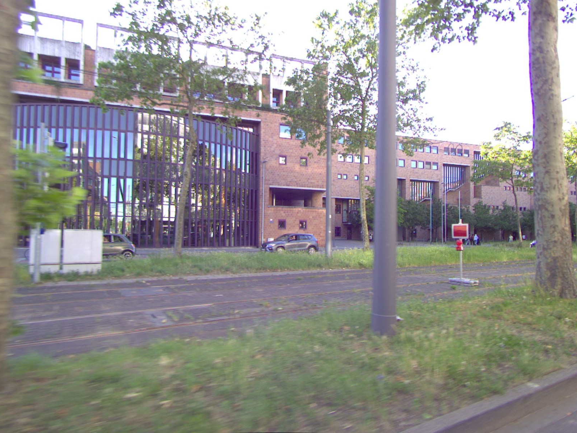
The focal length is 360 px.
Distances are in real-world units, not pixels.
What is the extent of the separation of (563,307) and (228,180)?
103 ft

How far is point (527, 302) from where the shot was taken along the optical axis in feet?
20.3

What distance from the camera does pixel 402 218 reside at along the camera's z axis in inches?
2336

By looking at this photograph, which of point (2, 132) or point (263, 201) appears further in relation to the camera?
point (263, 201)

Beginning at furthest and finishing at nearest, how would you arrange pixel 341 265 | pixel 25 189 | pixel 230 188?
pixel 230 188 → pixel 341 265 → pixel 25 189

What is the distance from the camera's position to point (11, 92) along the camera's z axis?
2.42 meters

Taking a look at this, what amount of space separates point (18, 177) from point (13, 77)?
31.0 inches

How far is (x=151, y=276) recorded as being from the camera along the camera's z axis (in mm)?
11063

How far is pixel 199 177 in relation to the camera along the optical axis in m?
32.7

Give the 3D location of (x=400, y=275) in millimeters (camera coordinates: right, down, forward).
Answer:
(3947, 1991, 12597)

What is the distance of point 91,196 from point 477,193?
256ft

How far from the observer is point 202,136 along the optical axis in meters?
33.1

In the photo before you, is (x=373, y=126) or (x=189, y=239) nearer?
(x=373, y=126)

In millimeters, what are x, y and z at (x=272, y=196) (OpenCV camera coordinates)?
(-1944, -2317, 43892)

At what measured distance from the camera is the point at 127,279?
1047 cm

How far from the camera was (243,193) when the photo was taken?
36.1m

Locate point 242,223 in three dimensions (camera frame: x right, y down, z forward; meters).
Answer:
(-4.67, 0.71, 36.09)

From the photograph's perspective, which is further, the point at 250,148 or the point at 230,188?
the point at 250,148

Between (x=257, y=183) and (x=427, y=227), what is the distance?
54430 mm

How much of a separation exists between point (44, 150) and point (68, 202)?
49 cm

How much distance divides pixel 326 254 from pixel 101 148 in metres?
22.7

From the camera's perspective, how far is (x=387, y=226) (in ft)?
15.1

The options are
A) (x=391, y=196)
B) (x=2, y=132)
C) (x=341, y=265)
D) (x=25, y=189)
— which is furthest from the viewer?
(x=341, y=265)
